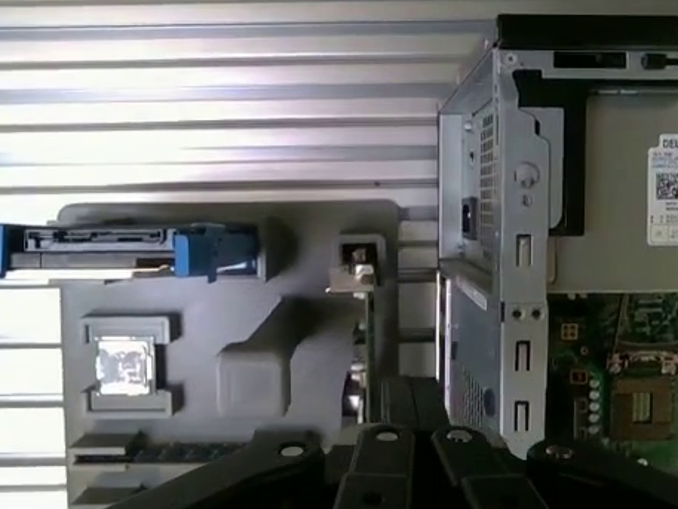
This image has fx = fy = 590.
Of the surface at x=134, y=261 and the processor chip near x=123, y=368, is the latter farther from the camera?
yes
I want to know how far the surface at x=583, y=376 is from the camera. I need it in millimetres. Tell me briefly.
Roughly 364 millimeters from the viewpoint.
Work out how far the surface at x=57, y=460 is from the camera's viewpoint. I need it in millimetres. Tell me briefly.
About 400 millimeters.
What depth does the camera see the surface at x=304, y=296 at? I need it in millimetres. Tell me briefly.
Estimated at 375 millimeters.
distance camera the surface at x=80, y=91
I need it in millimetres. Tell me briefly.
About 379 millimeters.
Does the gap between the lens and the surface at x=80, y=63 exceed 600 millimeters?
no
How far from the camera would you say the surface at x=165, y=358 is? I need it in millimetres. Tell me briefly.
About 381 millimeters.
